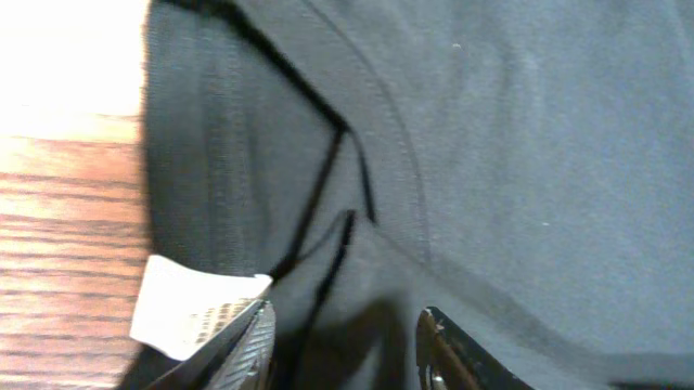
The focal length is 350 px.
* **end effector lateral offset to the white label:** 4.5 cm left
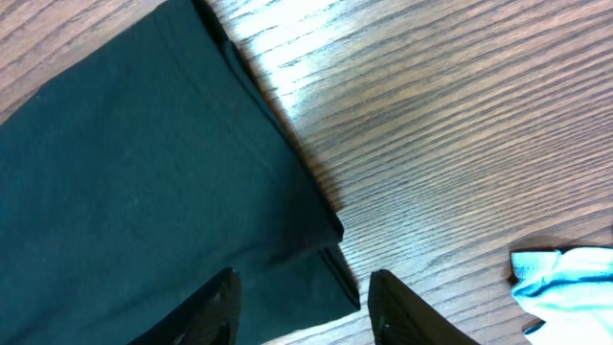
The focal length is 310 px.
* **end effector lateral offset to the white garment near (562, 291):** 14.4 cm right
